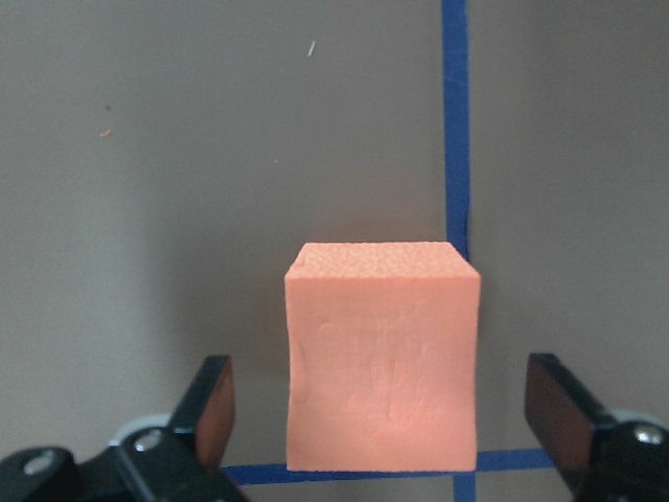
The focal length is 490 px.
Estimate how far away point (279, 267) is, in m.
0.205
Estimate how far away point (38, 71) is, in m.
0.194
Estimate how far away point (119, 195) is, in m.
0.202
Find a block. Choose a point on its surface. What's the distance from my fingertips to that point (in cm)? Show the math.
Where the fingertips would meet: at (378, 368), depth ~ 15.9 cm
Block: at (382, 314), depth ~ 14.4 cm
Ahead = object depth - fingertip depth = 14.4 - 15.9 = -1.5 cm
Right of the fingertips ~ 0.0 cm
Down from the fingertips ~ -1.9 cm
Straight-line distance = sqrt(ahead**2 + right**2 + down**2) = sqrt((-1.5)**2 + 0.0**2 + (-1.9)**2) = 2.4 cm
